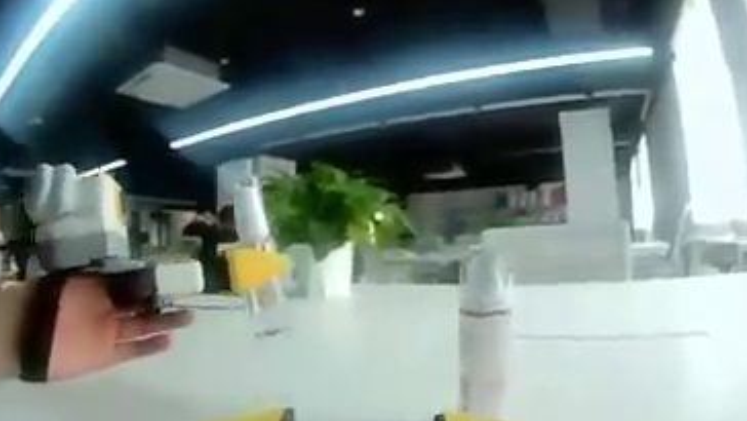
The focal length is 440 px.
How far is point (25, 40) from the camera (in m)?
2.443
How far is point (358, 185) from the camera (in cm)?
98.6
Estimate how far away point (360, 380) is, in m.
0.378
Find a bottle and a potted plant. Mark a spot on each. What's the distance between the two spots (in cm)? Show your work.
Bottle: pixel (487, 286), depth: about 25.8 cm
Potted plant: pixel (327, 212), depth: about 95.0 cm
Offset across the image: about 18.5 cm
Depth offset = 95.0 - 25.8 = 69.2 cm
Distance = sqrt(offset across the image^2 + depth offset^2) = sqrt(18.5^2 + 69.2^2) = 71.6 cm
